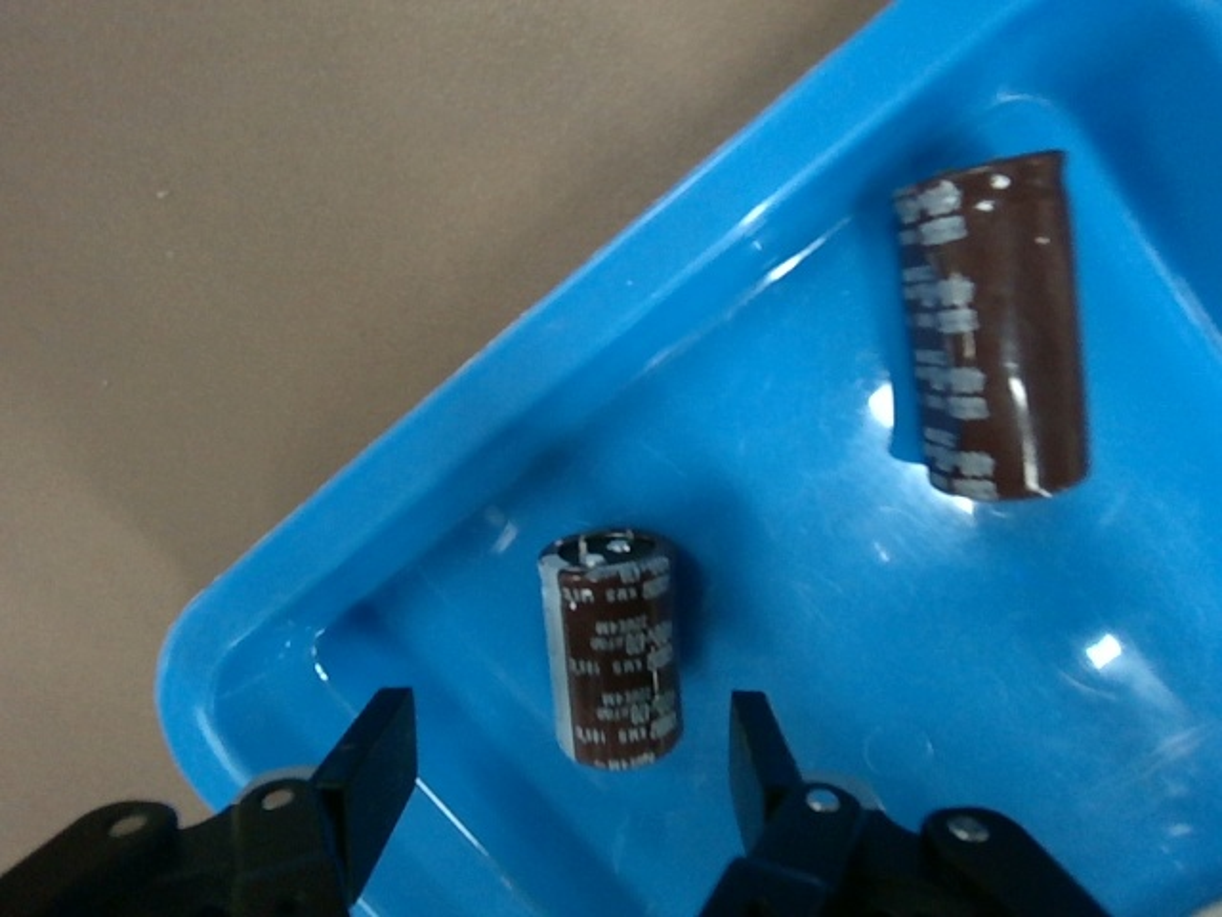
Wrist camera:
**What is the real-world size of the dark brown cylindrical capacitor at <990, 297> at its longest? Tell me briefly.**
around 6.0 centimetres

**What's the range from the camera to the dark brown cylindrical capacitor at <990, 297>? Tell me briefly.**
Close to 13.1 centimetres.

